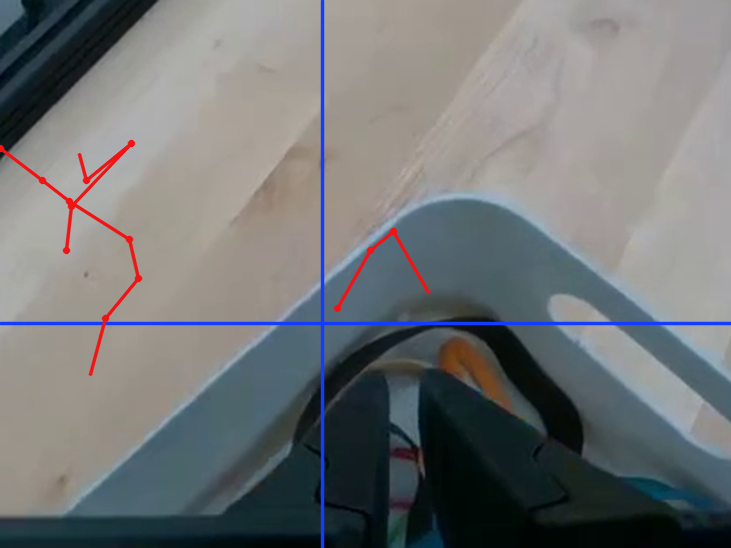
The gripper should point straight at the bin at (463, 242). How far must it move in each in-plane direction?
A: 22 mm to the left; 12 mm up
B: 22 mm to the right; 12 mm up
B
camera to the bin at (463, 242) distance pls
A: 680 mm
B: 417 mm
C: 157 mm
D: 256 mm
C
